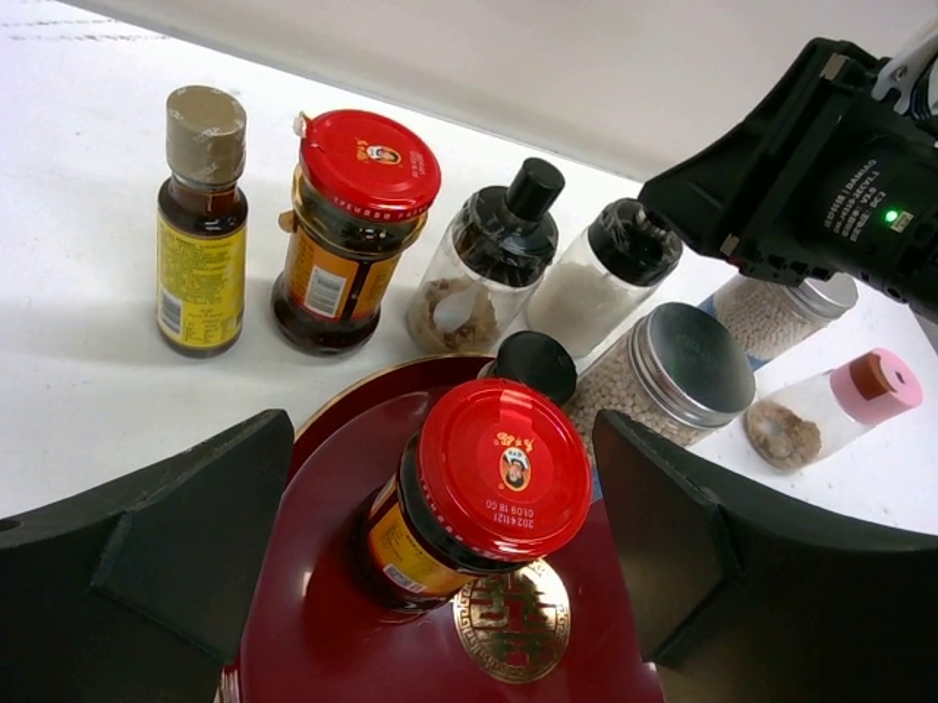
Input: Estimate the real-world distance between the red-lidded jar near [491, 475] and the white-bodied bottle near [601, 280]. (Unit: meters) Digits only.
Output: 0.211
Input: Any idea how far the pink-capped bottle near [836, 412] is from the small black-capped bottle near [535, 368]? (Unit: meters) Digits only.
Output: 0.275
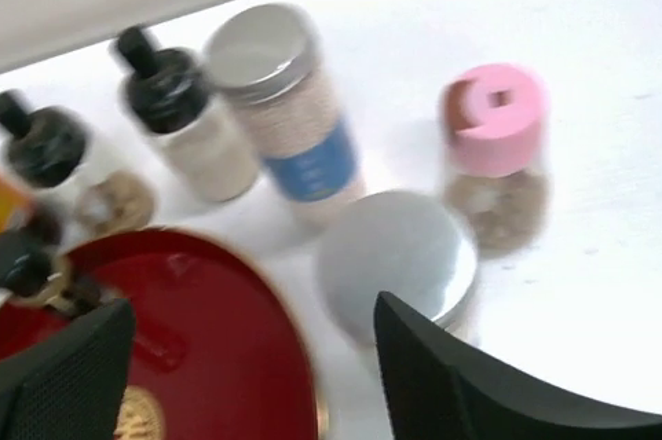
Input: Estimate the real-world distance between the pink-capped jar near [493, 150] and the silver-lidded jar near [395, 267]. (Unit: meters) Digits only.
Output: 0.104
